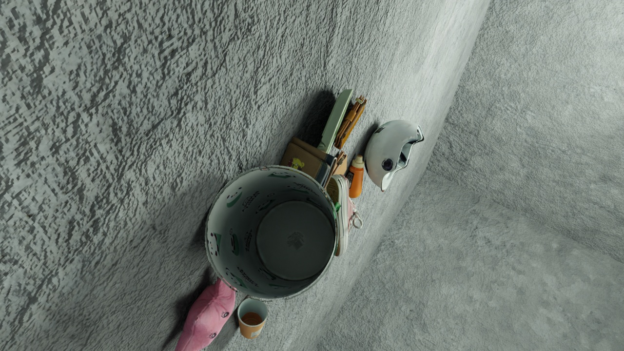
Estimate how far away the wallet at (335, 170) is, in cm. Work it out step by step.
Edges: (342, 150), (327, 192)
Real size ~ 13.1 cm
Size in the image = sqrt((342 - 327)**2 + (192 - 150)**2) = 45 px
Focal length ~ 450 px
Distance from the camera = focal length * real size / size in the image = 450 * 13.1 / 45 = 131.0 cm
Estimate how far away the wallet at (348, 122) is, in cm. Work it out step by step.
Edges: (364, 97), (335, 147)
Real size ~ 15.3 cm
Size in the image = sqrt((364 - 335)**2 + (147 - 97)**2) = 58 px
Distance from the camera = focal length * real size / size in the image = 450 * 15.3 / 58 = 118.7 cm
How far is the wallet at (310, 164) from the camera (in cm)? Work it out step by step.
Edges: (285, 149), (329, 172)
Real size ~ 10.3 cm
Size in the image = sqrt((329 - 285)**2 + (172 - 149)**2) = 50 px
Distance from the camera = focal length * real size / size in the image = 450 * 10.3 / 50 = 92.7 cm
